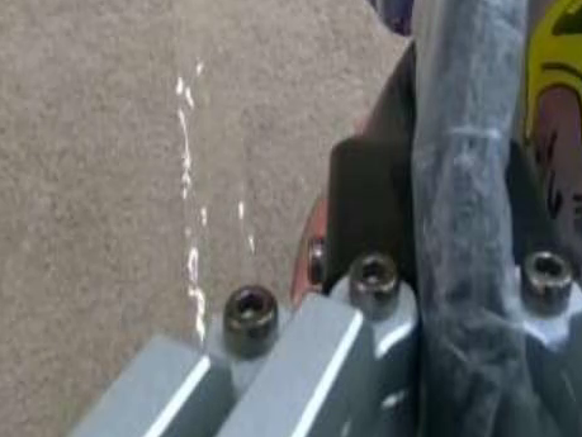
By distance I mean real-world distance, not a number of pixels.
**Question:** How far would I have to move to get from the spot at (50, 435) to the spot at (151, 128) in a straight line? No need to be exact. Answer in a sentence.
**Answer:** The spot at (151, 128) lies at a distance from the spot at (50, 435) of about 15 cm.

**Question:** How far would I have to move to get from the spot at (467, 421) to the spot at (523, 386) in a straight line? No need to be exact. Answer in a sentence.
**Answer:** The spot at (523, 386) lies at a distance from the spot at (467, 421) of about 1 cm.

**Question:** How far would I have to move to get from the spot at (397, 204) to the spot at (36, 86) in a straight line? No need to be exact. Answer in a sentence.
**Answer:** The spot at (36, 86) lies at a distance from the spot at (397, 204) of about 36 cm.

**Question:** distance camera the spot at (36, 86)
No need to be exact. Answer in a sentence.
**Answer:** In this image, the depth of the spot at (36, 86) is roughly 42 cm.

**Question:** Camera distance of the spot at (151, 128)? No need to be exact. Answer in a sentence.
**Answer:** The distance between the lens and the spot at (151, 128) is 42 cm.

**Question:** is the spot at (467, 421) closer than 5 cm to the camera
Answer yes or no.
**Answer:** No.

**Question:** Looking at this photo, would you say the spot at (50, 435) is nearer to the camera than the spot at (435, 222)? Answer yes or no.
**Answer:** No.

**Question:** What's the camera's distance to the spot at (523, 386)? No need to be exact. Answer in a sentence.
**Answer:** The estimated depth of the spot at (523, 386) from the camera is 9 cm.

